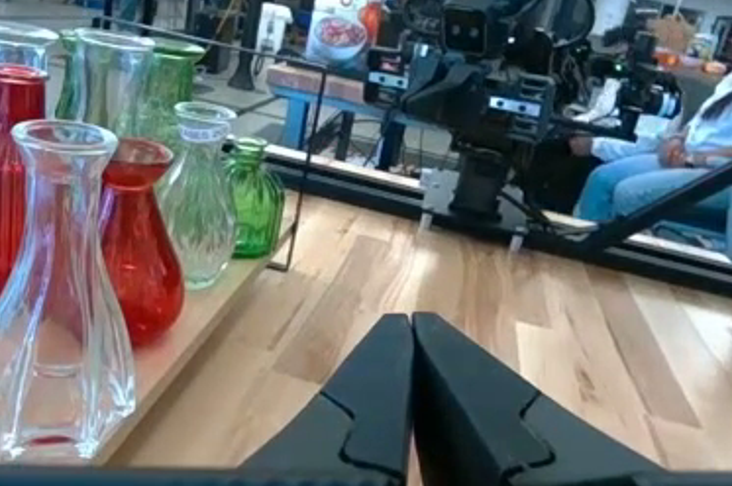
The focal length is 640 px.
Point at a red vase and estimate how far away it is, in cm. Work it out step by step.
Pixel: (142, 259)
Edge pixels: (131, 139), (149, 342)
Size in pixels = √((149 − 131)² + (342 − 139)²) = 204 px
Actual size ≈ 10.5 cm
Depth = focal length × actual size / size in pixels = 640 × 10.5 / 204 = 32.9 cm
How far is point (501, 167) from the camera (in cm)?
73.1
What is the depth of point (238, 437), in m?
0.35
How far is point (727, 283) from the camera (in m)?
0.74
